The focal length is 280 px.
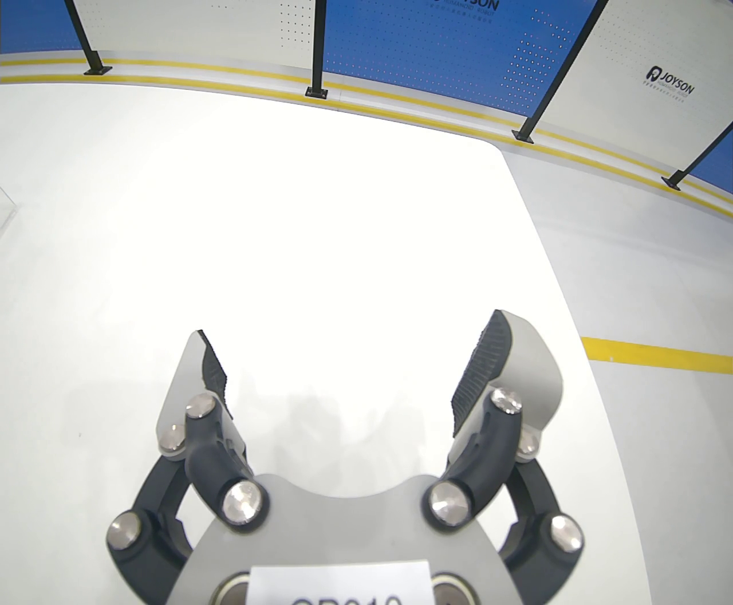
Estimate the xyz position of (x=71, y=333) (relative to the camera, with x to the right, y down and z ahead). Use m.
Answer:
(-0.198, 0.031, 0.182)

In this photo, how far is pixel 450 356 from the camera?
22.5 cm

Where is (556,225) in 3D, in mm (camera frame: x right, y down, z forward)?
(1086, -355, 1552)

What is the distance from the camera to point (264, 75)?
1.57 metres

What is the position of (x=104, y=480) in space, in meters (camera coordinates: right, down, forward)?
(-0.141, 0.105, 0.143)

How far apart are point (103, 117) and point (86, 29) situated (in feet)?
5.39

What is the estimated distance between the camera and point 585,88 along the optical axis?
1.68m

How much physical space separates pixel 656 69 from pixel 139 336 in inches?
106.08

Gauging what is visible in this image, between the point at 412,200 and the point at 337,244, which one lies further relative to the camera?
the point at 412,200

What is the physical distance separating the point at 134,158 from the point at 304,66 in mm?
1592

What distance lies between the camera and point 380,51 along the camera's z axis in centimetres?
160.2

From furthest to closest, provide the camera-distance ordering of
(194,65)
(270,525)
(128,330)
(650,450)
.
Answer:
(194,65) → (650,450) → (128,330) → (270,525)

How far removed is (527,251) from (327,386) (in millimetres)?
267

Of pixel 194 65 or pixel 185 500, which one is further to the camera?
pixel 194 65

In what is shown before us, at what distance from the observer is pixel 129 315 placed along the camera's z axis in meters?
0.20

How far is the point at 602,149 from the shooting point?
2.04 meters

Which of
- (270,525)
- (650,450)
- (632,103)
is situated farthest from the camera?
(632,103)

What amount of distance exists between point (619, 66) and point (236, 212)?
2.43 metres

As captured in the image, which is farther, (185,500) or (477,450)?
(185,500)

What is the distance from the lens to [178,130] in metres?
0.32

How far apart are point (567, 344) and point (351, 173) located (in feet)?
0.94

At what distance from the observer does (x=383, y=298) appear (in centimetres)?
24.5

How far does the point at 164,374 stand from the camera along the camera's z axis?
18.0 cm
